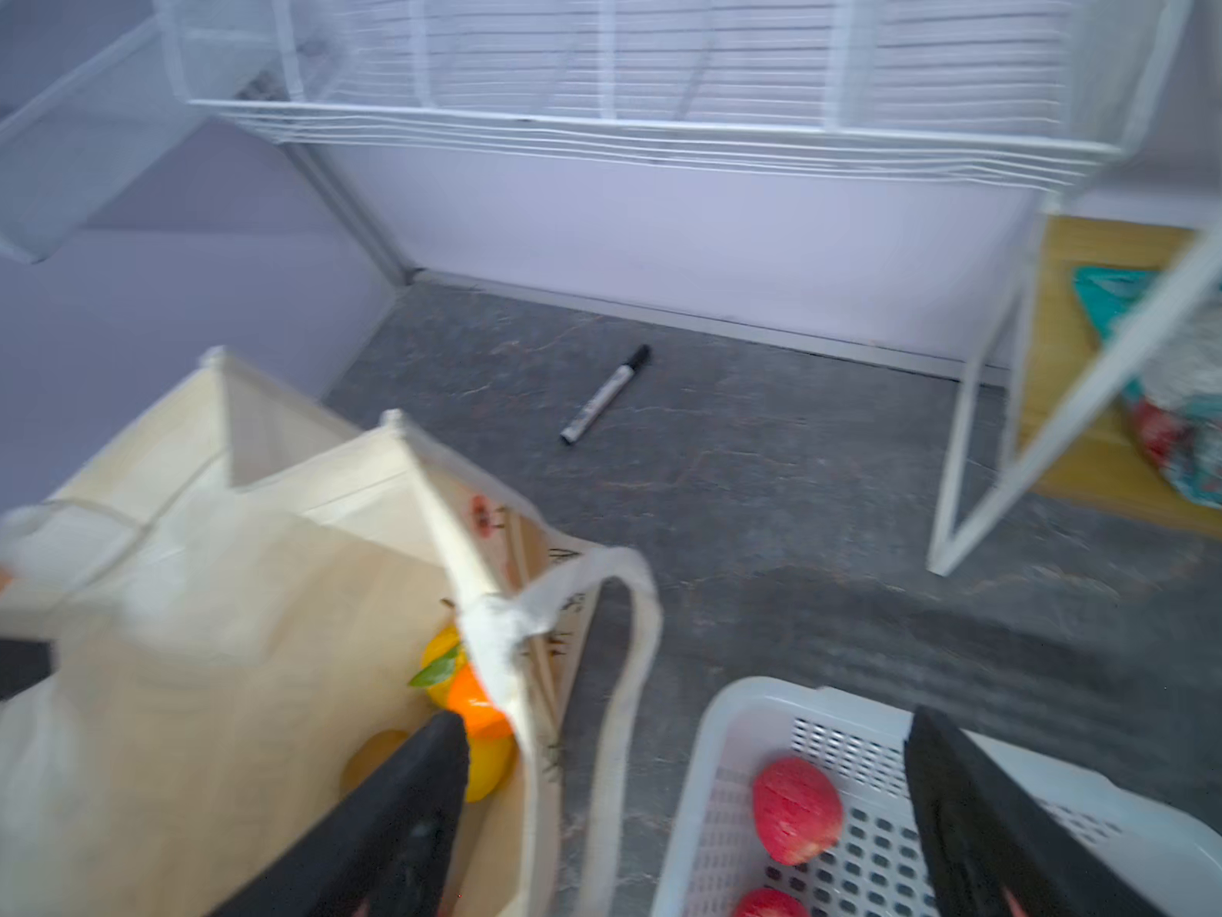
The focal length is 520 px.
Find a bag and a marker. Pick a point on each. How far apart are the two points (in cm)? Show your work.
Bag: at (218, 639), depth ~ 28.4 cm
Marker: at (607, 395), depth ~ 55.2 cm
Offset across the image ~ 23.0 cm
Depth offset = 55.2 - 28.4 = 26.8 cm
Straight-line distance = sqrt(offset across the image**2 + depth offset**2) = sqrt(23.0**2 + 26.8**2) = 35.3 cm
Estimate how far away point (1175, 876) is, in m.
0.251
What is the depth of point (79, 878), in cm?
23.4
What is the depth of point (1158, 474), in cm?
26.4
